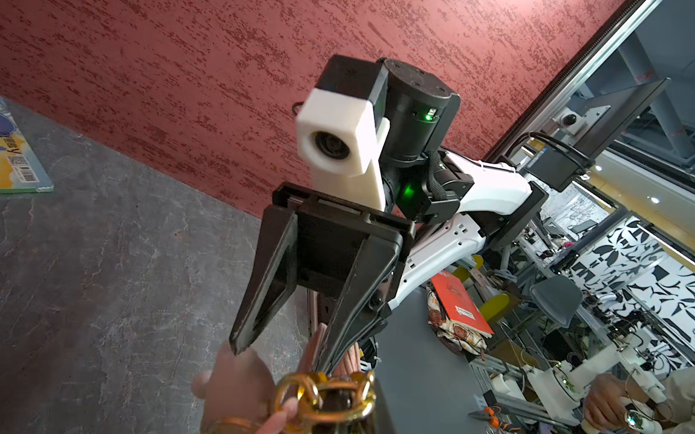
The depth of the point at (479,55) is 62 cm.
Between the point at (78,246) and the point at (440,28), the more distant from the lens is the point at (440,28).
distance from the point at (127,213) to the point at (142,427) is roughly 31 cm
